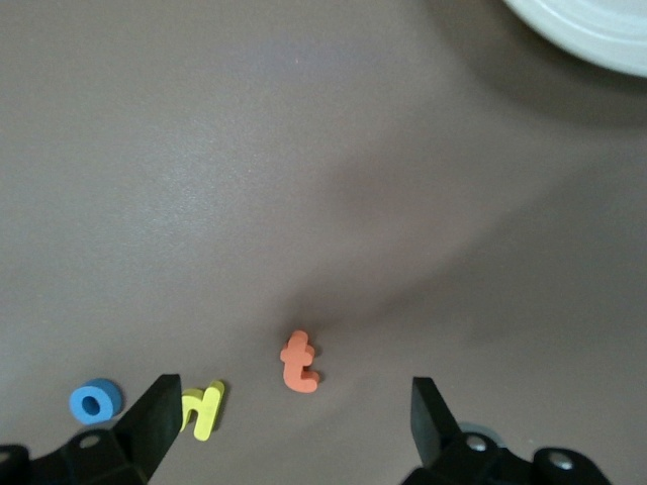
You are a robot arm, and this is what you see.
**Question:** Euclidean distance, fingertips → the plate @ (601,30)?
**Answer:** 18.6 cm in a straight line.

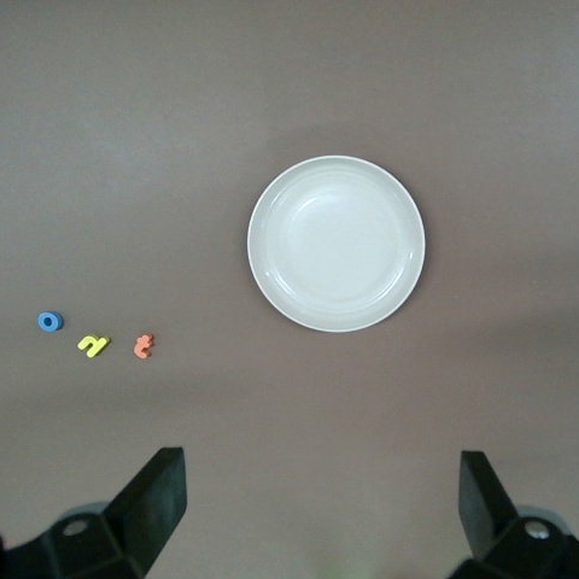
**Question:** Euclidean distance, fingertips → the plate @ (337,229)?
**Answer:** 39.4 cm in a straight line.

